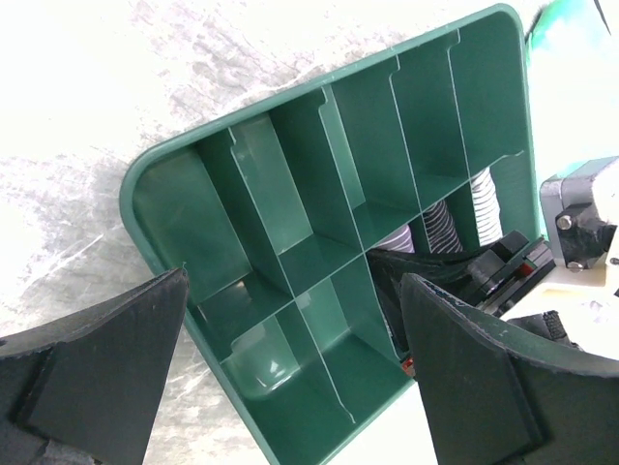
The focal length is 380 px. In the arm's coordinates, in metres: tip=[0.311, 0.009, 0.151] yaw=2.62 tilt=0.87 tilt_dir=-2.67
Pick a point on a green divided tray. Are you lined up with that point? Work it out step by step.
Green divided tray: at (269, 199)
Where the gripper would land if it went straight down: (191, 228)
Offset right in the image ≈ 0.061 m
Offset up in the image ≈ 0.019 m
Image right, in the arm's axes = (cos(yaw), sin(yaw)) = (cos(2.62), sin(2.62)) = (-0.867, 0.498)
Image up, in the arm's axes = (-sin(yaw), cos(yaw)) = (-0.498, -0.867)
Move = offset right × image right + offset up × image up = 0.061 × (-0.867, 0.498) + 0.019 × (-0.498, -0.867) = (-0.062, 0.014) m
Target = tip + move = (0.311, 0.009) + (-0.062, 0.014) = (0.249, 0.023) m
Distance to move = √((-0.062)² + 0.014²) = 0.064 m
Lined up (within 0.02 m)? 0.064 ≥ 0.02, so no
